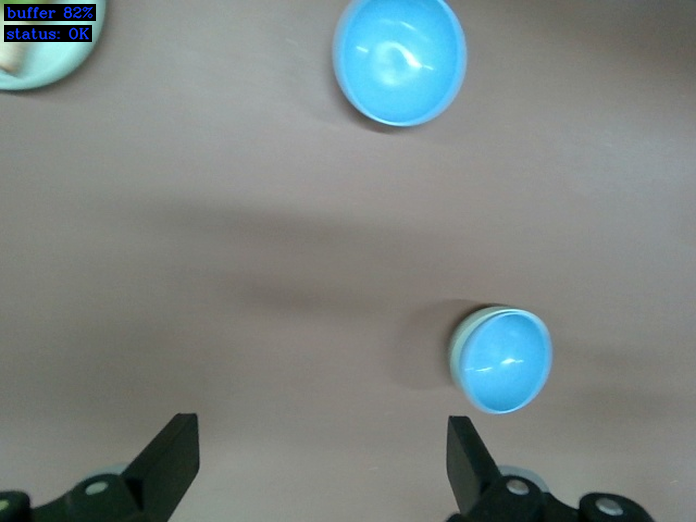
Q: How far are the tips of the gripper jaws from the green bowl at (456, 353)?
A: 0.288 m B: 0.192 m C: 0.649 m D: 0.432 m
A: D
